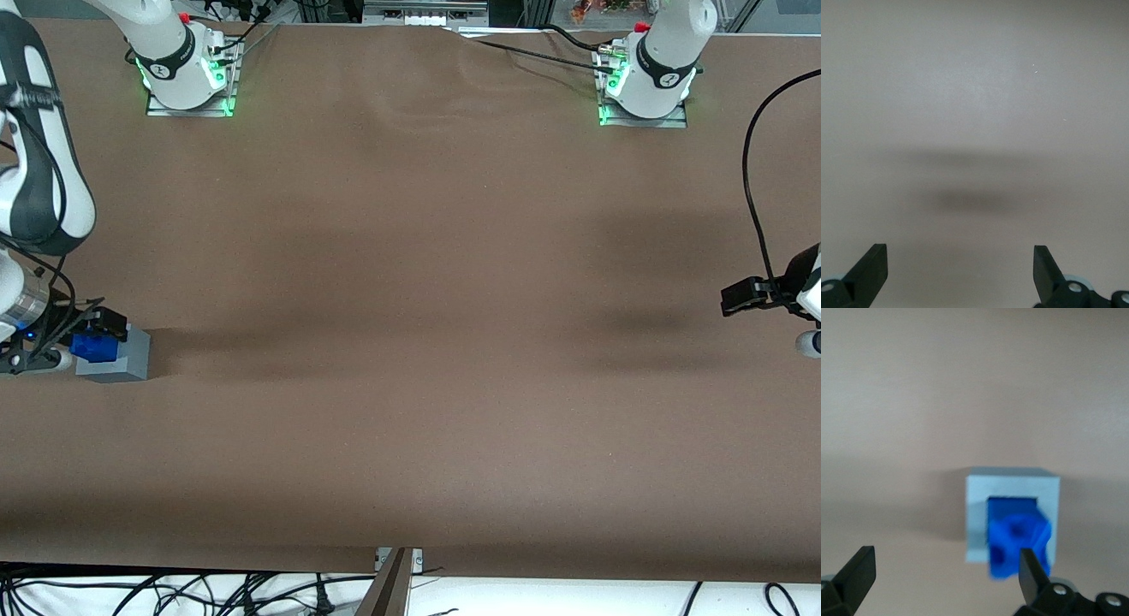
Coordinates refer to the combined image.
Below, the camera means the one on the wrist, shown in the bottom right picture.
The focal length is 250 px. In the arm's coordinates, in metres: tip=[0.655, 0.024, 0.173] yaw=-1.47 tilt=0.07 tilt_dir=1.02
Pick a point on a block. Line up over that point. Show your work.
Block: pixel (1012, 484)
Spot straight below the gripper: (967, 491)
Gap right in the image ≈ 0.050 m
Gap up in the image ≈ 0.023 m
Image right, in the arm's axes = (cos(yaw), sin(yaw)) = (cos(-1.47), sin(-1.47)) = (0.101, -0.995)
Image up, in the arm's axes = (-sin(yaw), cos(yaw)) = (0.995, 0.101)
Move = gap right * image right + gap up * image up = 0.050 * (0.101, -0.995) + 0.023 * (0.995, 0.101) = (0.028, -0.047) m
Goal = tip + move = (0.655, 0.024) + (0.028, -0.047) = (0.683, -0.023) m
Length of the move = sqrt(0.028^2 + (-0.047)^2) = 0.055 m
Lined up already (within 0.02 m)? 0.055 >= 0.02, so no
